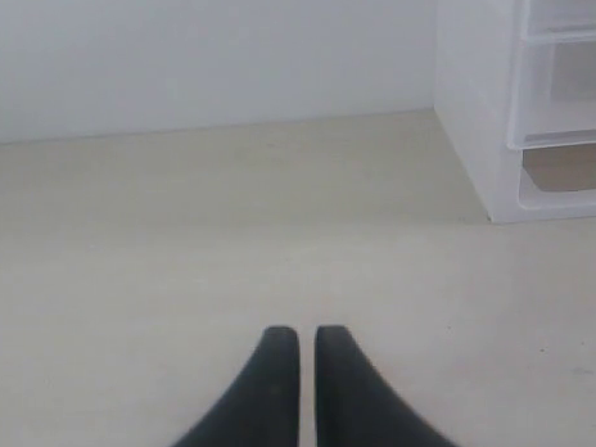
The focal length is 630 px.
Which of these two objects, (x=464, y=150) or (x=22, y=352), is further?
(x=464, y=150)

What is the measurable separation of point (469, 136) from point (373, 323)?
0.699ft

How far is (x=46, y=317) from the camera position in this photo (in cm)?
43.0

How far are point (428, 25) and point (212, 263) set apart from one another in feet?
1.085

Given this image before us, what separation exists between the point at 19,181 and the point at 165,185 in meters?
0.147

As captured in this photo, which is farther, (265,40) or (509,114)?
(265,40)

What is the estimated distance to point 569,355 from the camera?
0.360 m

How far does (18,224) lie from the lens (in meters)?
0.542

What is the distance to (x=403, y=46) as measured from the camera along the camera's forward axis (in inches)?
24.83

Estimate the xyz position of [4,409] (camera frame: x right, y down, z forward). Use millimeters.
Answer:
(-166, 105, 363)

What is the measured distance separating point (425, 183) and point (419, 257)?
11.1 cm

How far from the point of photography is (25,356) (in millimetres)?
400

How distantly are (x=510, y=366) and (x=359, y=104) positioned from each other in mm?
377

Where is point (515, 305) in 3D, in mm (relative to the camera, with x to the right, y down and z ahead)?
(138, 52, 400)

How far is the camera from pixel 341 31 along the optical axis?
2.040ft

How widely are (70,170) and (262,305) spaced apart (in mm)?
303

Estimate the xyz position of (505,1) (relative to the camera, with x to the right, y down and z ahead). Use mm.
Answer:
(133, -142, 408)

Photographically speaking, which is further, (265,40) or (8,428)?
(265,40)

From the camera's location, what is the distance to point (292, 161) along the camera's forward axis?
599mm

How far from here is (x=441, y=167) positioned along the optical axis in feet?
1.850

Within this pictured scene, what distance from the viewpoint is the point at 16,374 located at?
38.7 cm
